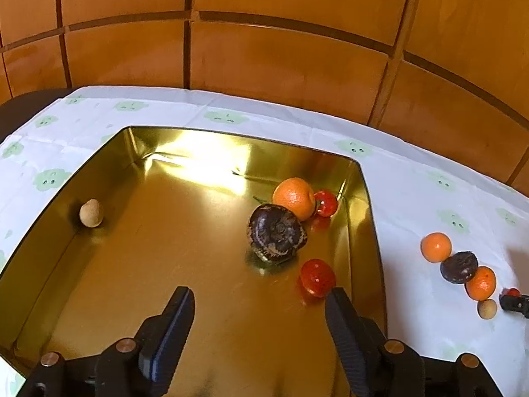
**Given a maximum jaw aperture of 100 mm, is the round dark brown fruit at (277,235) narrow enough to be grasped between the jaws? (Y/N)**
Y.

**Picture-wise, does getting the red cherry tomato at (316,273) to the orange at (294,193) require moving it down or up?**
Up.

